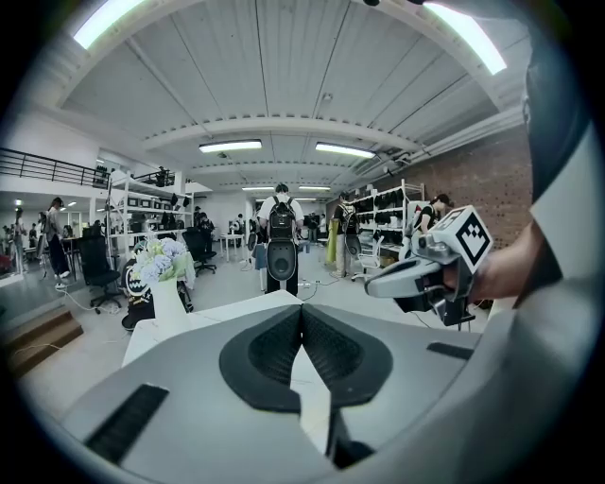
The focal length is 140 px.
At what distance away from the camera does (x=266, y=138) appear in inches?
100.39

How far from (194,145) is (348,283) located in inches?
169.22

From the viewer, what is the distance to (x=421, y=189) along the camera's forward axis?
2426 mm

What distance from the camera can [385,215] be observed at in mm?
3029

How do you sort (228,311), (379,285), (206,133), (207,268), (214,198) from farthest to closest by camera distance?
(214,198) → (207,268) → (206,133) → (228,311) → (379,285)

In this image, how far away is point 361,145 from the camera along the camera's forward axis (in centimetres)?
272.9

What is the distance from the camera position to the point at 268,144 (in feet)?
9.214

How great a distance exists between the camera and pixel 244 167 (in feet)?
12.525

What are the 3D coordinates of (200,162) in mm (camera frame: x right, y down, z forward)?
(-2749, -2102, 3229)

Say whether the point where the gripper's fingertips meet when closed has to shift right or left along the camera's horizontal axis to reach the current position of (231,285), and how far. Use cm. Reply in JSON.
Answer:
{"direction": "left", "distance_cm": 130.1}

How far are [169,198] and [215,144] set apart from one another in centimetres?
163.1

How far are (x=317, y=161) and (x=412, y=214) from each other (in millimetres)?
2897

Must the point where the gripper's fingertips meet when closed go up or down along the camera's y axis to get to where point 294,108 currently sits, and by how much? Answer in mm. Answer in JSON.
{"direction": "up", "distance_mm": 2078}

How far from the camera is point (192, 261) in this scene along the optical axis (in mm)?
2103

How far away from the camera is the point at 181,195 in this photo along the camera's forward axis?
272.6 centimetres

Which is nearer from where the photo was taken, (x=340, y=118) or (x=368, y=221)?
(x=340, y=118)

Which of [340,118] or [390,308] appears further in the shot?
[340,118]

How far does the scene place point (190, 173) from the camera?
351.0 centimetres

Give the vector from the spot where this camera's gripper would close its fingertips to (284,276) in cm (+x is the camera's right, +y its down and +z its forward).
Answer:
(-17.2, 37.3, 138.6)

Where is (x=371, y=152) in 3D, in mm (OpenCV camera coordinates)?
(1447, -1685, 2401)

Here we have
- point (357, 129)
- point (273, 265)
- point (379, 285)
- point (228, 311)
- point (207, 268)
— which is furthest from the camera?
point (207, 268)

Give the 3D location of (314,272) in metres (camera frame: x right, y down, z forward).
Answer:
(0.341, 0.810, 3.152)

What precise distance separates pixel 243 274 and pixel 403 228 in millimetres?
3559

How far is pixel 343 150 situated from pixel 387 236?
83.45 inches

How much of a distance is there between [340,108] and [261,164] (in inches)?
110.25

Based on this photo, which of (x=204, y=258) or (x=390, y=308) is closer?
(x=390, y=308)

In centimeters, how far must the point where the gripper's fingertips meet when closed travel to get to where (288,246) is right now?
140.4
